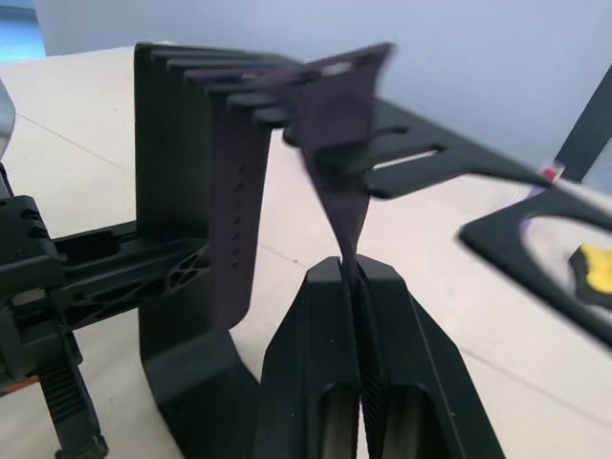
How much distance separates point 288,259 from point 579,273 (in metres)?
0.264

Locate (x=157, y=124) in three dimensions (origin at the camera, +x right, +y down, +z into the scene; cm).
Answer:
(-4.6, -3.3, 11.5)

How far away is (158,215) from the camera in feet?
0.467

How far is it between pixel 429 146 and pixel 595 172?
0.731 m

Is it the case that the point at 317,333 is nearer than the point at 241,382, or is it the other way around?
the point at 317,333

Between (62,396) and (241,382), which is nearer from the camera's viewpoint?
(62,396)

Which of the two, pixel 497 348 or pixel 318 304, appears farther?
pixel 497 348

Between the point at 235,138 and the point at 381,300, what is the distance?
0.059 meters

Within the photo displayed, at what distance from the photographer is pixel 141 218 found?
0.471 feet

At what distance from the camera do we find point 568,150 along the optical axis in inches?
24.84

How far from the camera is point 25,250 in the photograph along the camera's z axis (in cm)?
10.7

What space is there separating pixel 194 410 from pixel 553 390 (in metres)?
0.222

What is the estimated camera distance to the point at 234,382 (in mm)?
206

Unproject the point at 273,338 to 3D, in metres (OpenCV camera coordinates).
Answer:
(-0.006, 0.020, 0.070)

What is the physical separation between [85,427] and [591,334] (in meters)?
0.129

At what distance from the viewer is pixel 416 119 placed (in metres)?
0.085

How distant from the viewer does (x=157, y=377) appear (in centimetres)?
19.9

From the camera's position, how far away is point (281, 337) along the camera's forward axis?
6.9 centimetres

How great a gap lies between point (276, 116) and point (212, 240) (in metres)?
0.063

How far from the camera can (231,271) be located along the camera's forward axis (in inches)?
5.26

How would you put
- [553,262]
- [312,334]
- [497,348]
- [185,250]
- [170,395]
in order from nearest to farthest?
[312,334]
[185,250]
[170,395]
[497,348]
[553,262]

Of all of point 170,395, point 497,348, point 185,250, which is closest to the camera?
point 185,250

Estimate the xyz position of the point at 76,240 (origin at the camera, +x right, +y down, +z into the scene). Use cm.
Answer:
(-8.5, 0.4, 13.7)
